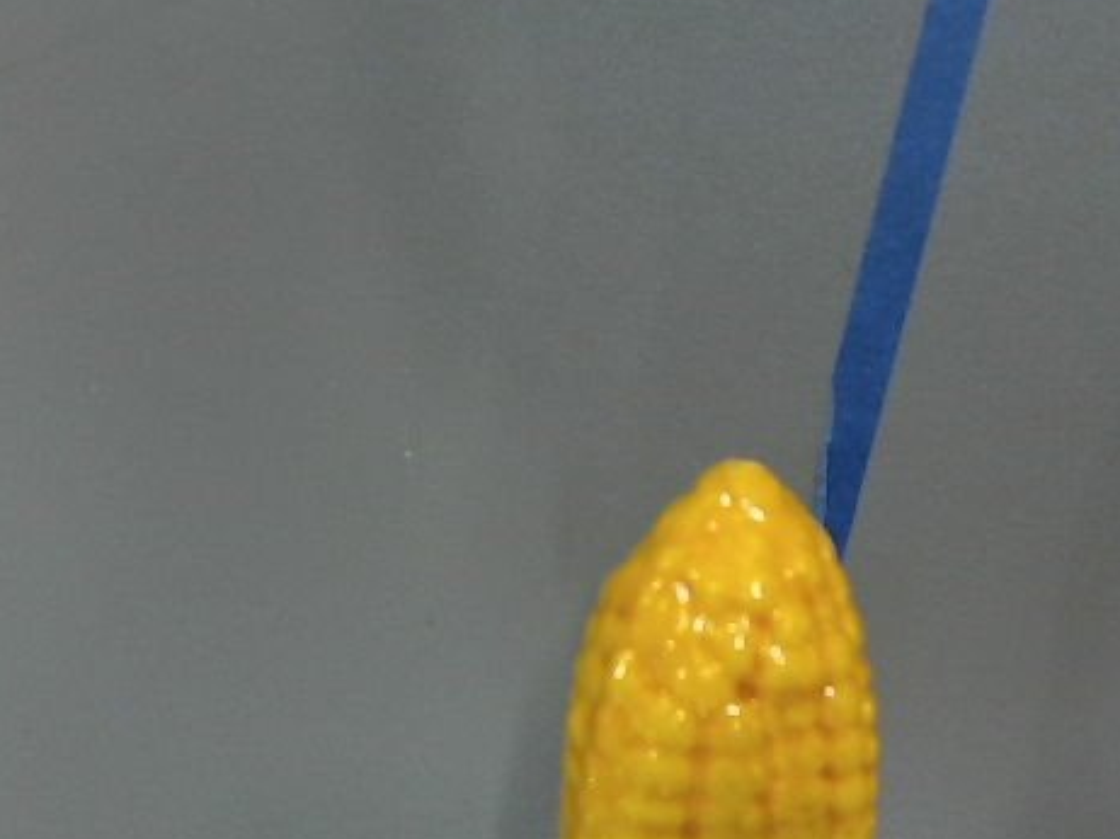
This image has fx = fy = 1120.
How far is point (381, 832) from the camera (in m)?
0.23
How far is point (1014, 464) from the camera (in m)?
0.20
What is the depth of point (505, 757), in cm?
22.0
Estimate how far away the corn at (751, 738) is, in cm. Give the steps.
Actual size: about 4.0 cm
Opposite edges: (568, 730), (876, 744)
Apparent size = sqrt((876 - 568)^2 + (744 - 730)^2) = 308 px
Distance = focal length * actual size / apparent size = 1120 * 4.0 / 308 = 14.5 cm
